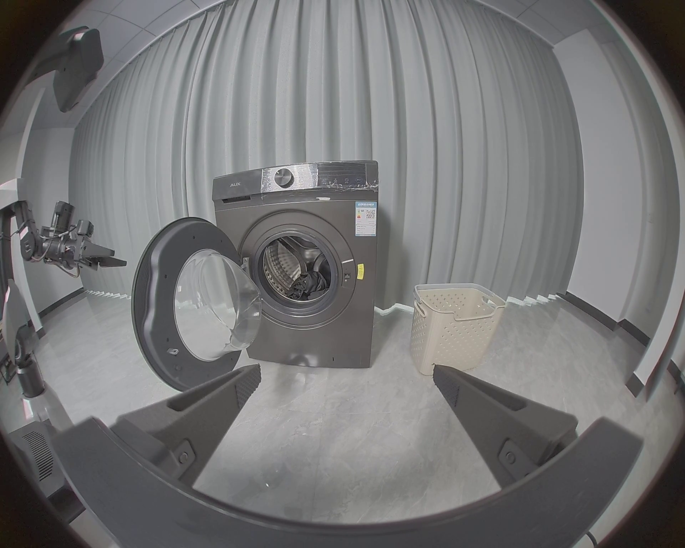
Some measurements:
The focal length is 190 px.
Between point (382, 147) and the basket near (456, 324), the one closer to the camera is the basket near (456, 324).
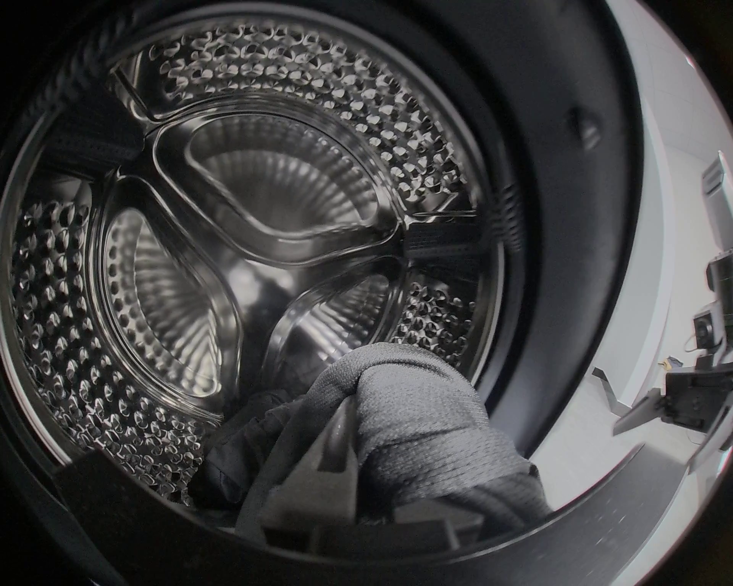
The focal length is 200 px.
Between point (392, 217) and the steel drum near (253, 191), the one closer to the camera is the steel drum near (253, 191).
